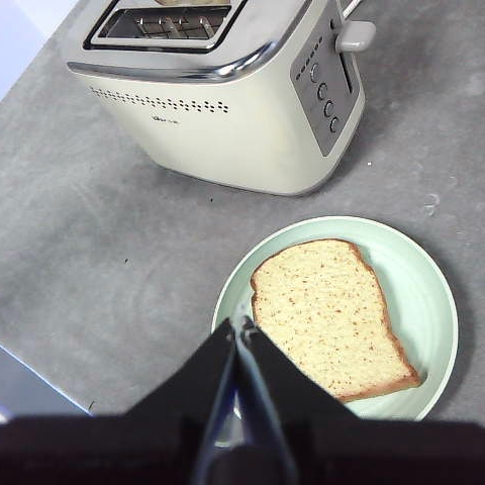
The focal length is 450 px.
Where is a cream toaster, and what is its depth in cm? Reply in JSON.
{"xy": [230, 112], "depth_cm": 36.4}
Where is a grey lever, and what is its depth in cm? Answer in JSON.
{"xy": [354, 37], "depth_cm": 37.1}
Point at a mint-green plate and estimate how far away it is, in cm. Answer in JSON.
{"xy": [427, 293], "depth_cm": 36.8}
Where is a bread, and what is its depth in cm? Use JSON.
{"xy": [330, 314], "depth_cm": 38.0}
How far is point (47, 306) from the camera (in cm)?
54.3
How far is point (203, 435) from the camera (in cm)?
7.4
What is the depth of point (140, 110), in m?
0.432
